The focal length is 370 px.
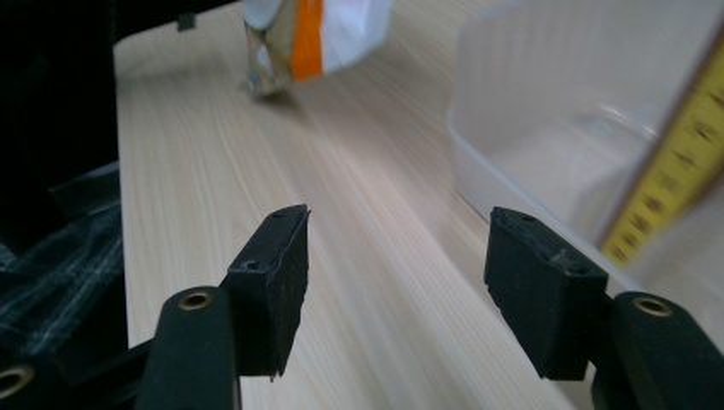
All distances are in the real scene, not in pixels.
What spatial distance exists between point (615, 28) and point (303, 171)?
0.682 ft

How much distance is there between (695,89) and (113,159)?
3.894ft

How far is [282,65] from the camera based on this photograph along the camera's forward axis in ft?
0.821

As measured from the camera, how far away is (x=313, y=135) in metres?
0.277

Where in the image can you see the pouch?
(311, 33)

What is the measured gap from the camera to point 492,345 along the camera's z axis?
0.542 feet

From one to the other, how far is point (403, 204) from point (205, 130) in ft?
0.594

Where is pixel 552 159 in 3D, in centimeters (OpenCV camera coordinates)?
(11.8, -2.8, 22.8)

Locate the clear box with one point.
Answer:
(555,110)

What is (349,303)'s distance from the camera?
0.189 metres

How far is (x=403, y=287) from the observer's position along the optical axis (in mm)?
190

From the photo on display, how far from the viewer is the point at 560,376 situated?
0.241ft

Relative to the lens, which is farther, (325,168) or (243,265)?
(325,168)

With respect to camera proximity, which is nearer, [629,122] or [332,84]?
[629,122]

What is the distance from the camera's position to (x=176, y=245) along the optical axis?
22.9 centimetres

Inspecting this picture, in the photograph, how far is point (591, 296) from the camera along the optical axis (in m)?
0.068

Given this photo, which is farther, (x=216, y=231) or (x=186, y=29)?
(x=186, y=29)

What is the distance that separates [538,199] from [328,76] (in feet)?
0.676

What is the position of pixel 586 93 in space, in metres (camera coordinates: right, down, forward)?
(0.154, -0.076, 0.252)
